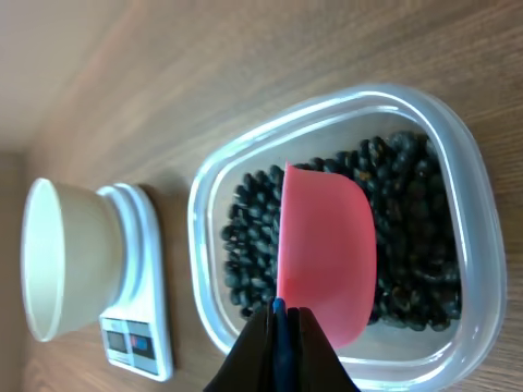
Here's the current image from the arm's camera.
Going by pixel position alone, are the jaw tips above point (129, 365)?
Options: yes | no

yes

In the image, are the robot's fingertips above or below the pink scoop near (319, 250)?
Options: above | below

below

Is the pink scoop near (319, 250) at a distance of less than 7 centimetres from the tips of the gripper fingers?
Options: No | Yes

Yes

